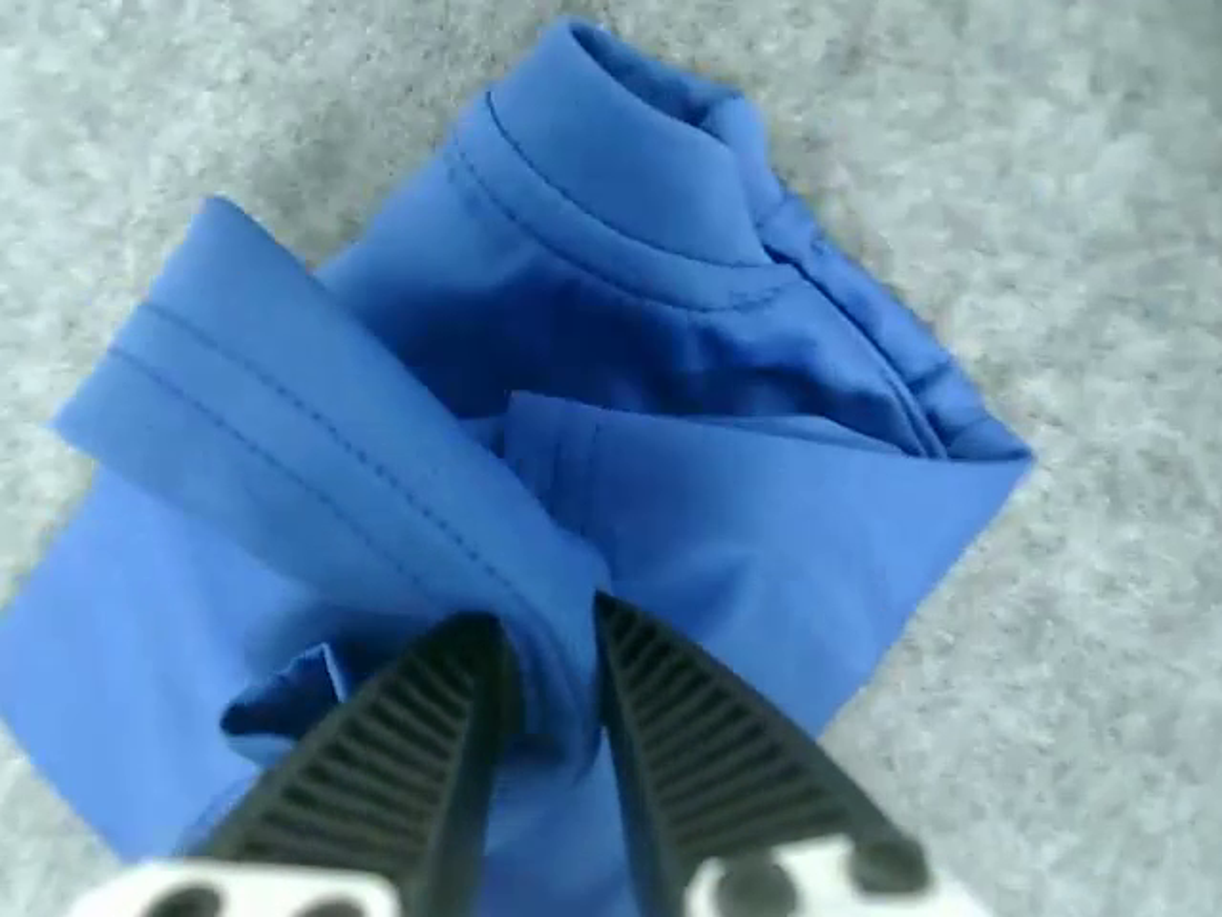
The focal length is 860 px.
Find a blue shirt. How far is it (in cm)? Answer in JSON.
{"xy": [764, 516], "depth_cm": 14.6}
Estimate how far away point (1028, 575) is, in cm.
16.6
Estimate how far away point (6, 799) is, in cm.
18.7
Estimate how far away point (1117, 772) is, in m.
0.168
